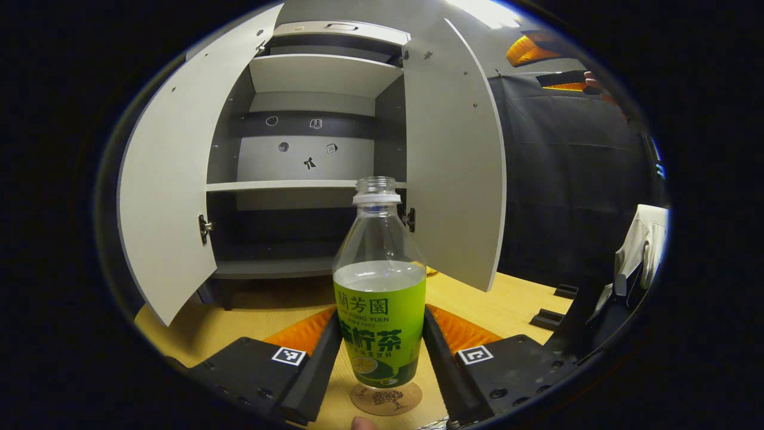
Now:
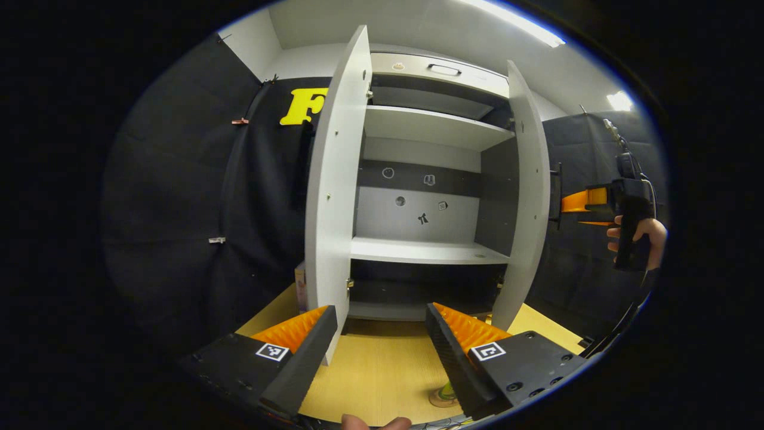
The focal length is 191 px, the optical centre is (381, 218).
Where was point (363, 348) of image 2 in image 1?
[250, 324]
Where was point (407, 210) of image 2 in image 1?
[291, 155]
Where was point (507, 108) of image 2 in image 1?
[402, 51]
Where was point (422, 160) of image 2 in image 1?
[310, 107]
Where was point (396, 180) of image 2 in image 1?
[279, 127]
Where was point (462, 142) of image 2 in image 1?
[355, 87]
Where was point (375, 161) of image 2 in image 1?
[260, 112]
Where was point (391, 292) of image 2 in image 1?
[277, 250]
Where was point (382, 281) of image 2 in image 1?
[270, 241]
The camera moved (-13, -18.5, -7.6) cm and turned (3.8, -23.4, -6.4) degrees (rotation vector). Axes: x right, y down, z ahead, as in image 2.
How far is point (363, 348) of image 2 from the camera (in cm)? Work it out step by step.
Same point in image 1: (250, 324)
Lens distortion: too large to triangulate
Estimated depth: about 44.7 cm
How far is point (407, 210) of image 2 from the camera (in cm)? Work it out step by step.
Same point in image 1: (291, 155)
Lens distortion: too large to triangulate
Estimated depth: about 74.0 cm
